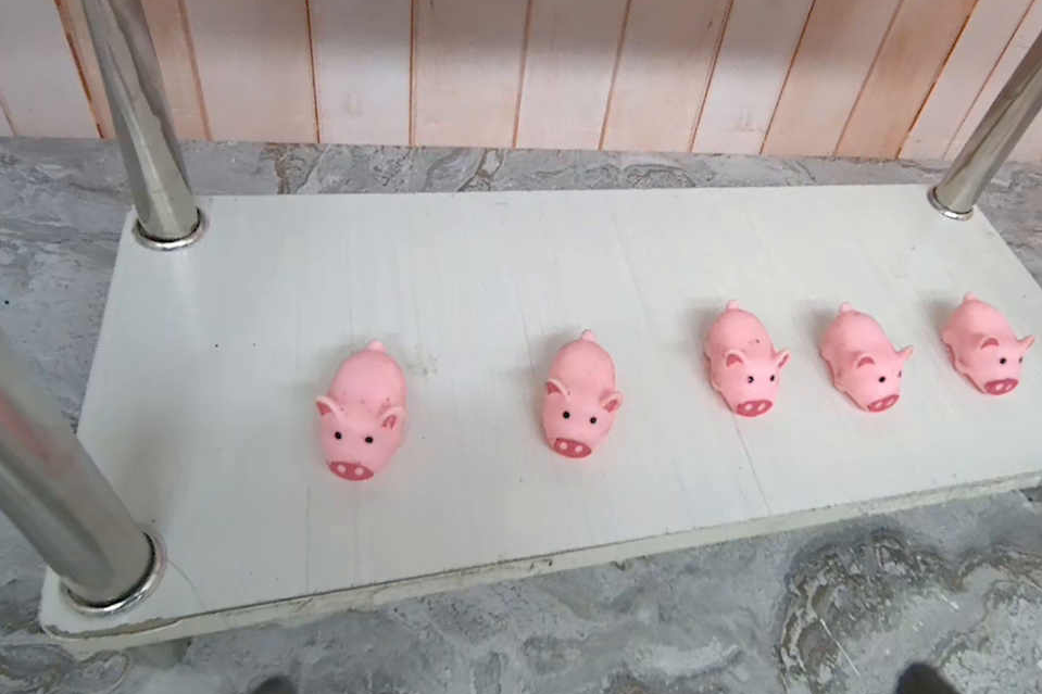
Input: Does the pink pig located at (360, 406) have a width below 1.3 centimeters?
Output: No.
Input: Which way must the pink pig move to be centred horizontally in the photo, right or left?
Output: Right.
